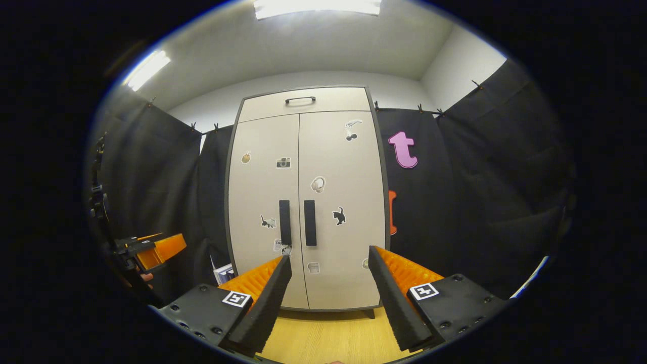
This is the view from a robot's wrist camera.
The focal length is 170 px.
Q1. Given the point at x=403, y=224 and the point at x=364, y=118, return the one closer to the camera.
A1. The point at x=364, y=118

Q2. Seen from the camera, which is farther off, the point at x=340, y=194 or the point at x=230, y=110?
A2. The point at x=230, y=110

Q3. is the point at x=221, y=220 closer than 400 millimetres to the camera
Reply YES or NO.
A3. NO

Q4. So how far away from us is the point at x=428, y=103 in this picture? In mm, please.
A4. 1411 millimetres

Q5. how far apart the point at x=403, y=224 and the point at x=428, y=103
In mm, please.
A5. 1694 millimetres

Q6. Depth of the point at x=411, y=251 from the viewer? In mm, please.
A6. 783 millimetres

